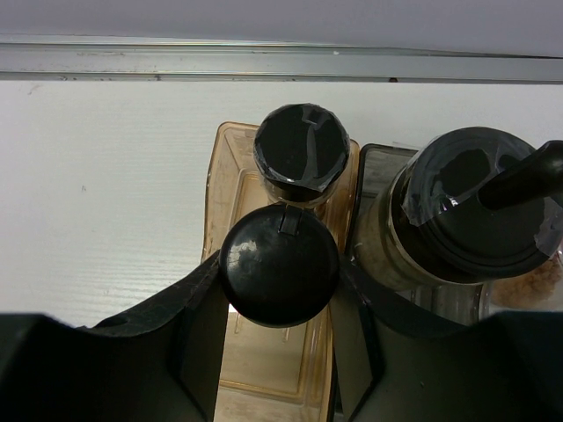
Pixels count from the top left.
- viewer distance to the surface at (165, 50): 293 mm
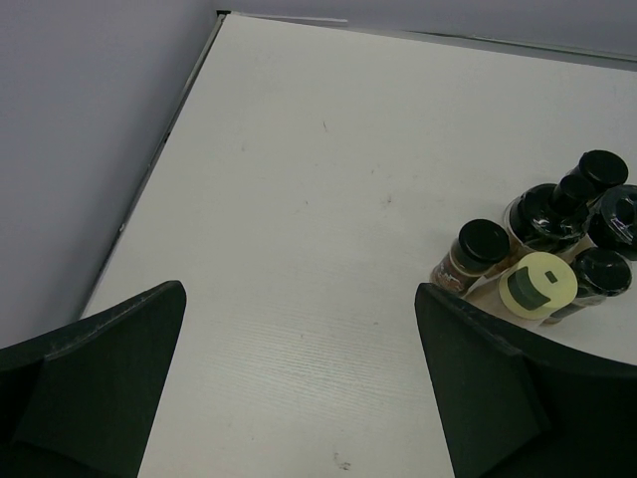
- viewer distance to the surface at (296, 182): 463 mm
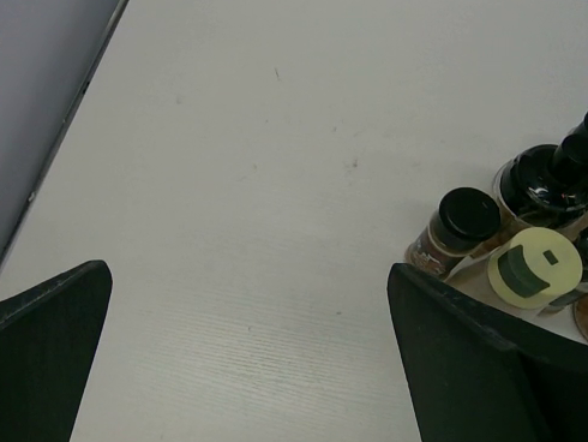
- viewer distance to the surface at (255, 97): 482 mm
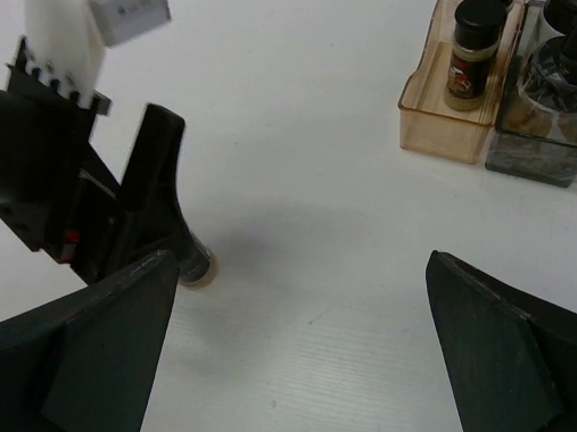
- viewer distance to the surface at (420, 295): 367 mm
